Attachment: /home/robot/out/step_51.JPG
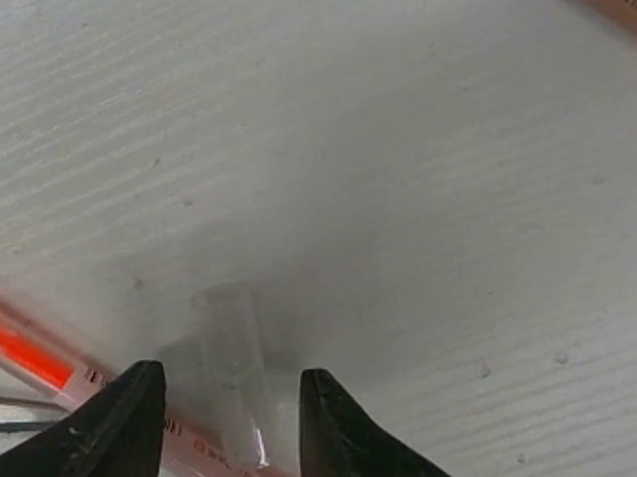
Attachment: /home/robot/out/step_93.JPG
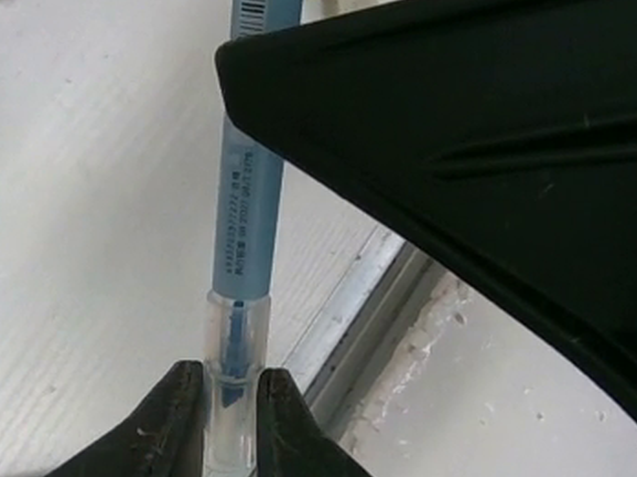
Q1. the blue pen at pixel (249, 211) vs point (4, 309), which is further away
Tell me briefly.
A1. Point (4, 309), by depth.

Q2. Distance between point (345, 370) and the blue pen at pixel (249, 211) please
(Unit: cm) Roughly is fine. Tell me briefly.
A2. Roughly 21cm in a straight line.

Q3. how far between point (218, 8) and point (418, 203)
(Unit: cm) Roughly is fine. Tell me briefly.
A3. Somewhere around 19cm.

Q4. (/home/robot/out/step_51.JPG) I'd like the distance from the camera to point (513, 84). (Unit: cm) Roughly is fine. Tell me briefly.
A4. Depth: 14cm.

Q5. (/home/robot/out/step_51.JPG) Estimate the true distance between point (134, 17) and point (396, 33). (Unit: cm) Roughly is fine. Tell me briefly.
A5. About 5cm.

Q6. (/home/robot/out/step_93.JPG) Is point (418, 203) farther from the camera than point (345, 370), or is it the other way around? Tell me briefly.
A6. Point (345, 370) is deeper.

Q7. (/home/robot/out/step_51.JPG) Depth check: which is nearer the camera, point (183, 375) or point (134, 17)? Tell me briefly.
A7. Point (134, 17) is closer.

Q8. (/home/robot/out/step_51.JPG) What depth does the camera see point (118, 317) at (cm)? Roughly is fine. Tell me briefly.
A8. Around 14cm.

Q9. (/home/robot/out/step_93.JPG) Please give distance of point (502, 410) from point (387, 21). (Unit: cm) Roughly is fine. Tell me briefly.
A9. About 33cm apart.

